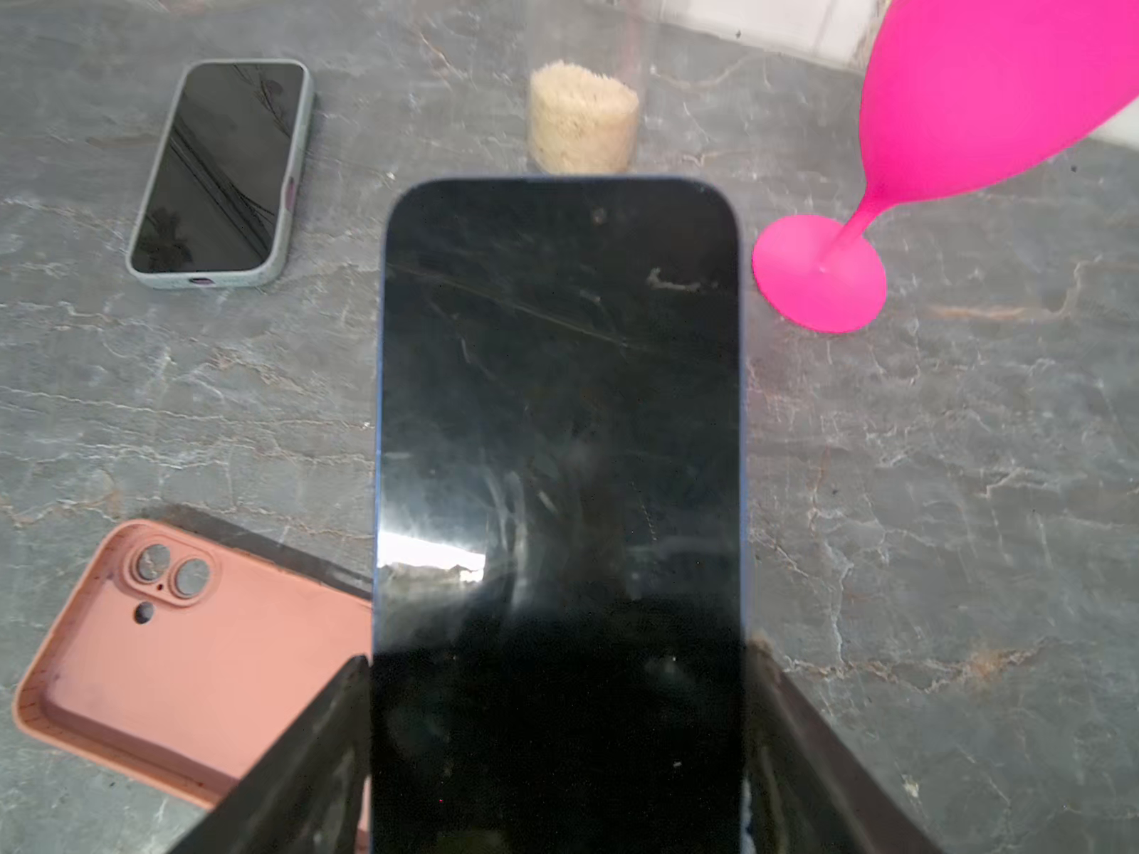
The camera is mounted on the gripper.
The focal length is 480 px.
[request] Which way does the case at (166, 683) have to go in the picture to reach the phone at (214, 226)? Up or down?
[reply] Up.
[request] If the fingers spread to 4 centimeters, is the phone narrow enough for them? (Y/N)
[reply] N.
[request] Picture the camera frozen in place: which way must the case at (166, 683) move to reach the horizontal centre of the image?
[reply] Right.
